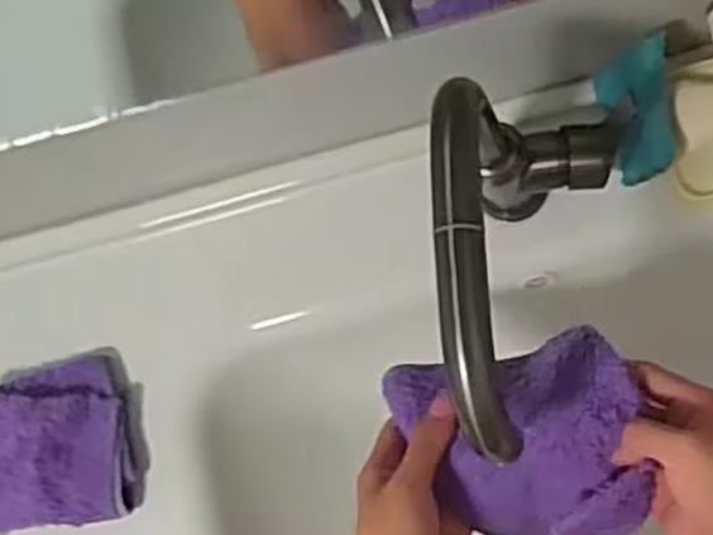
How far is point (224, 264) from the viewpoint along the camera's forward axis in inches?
31.12

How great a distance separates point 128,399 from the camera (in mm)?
695

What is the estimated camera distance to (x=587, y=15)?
576 mm

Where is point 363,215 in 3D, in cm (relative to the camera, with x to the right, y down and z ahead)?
(0.9, -4.0, 78.1)

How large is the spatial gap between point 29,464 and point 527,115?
0.402m

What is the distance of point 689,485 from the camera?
45.1 centimetres

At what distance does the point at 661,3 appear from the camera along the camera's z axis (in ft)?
1.898

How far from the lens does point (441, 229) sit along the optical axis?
0.428 metres

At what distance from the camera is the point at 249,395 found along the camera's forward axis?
0.707 m

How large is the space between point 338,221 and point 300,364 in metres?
0.124

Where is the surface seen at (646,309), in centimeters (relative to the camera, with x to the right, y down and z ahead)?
(23.2, 3.2, 74.0)

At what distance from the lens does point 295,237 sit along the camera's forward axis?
79.2 cm

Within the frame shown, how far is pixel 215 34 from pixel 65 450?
309 millimetres

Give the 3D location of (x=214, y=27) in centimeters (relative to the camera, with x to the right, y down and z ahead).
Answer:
(-9.5, -16.9, 73.8)

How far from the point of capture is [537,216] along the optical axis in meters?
0.658

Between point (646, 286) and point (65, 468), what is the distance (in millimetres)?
439
